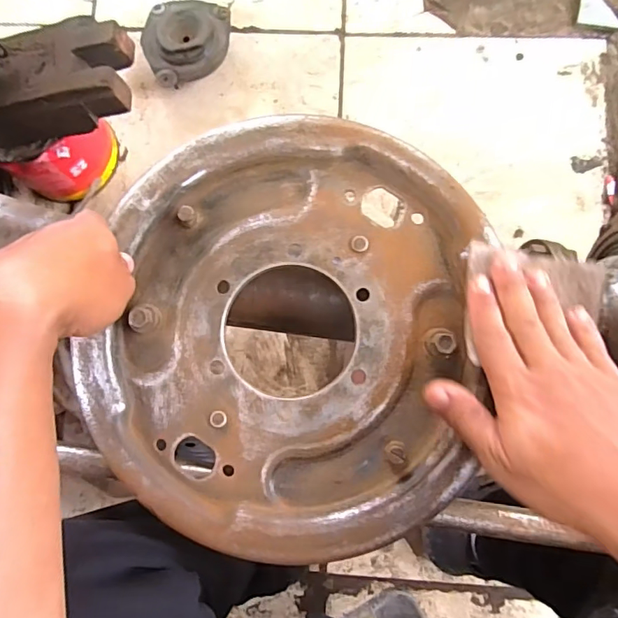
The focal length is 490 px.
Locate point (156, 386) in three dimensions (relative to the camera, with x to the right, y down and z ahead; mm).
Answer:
(-109, 56, 340)

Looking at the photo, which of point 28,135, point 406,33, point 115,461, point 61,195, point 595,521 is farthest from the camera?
point 406,33

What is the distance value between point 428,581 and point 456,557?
97 millimetres

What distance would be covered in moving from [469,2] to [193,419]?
0.784 meters

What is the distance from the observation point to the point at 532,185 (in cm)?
75.3

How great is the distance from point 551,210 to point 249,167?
553 mm

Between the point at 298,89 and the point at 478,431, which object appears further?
the point at 298,89

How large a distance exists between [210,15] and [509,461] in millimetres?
743

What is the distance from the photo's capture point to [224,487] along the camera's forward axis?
330mm

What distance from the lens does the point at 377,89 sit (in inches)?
30.57

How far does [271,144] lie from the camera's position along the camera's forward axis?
349 millimetres

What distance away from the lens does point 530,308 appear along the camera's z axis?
12.32 inches

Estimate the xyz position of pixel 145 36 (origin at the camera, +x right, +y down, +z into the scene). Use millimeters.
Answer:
(-249, -408, 738)

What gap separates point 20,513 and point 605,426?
0.280 meters

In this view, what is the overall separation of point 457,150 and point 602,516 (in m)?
0.640

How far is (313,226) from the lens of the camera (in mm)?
353

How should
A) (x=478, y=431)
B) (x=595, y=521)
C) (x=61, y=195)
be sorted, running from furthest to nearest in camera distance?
1. (x=61, y=195)
2. (x=478, y=431)
3. (x=595, y=521)

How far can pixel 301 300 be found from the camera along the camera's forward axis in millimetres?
379

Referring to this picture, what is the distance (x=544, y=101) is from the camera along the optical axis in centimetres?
76.5

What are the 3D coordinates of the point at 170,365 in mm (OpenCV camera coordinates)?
(-99, 40, 341)

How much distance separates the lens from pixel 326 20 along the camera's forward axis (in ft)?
2.572

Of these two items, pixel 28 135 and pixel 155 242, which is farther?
pixel 28 135

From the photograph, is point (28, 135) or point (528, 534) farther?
point (28, 135)
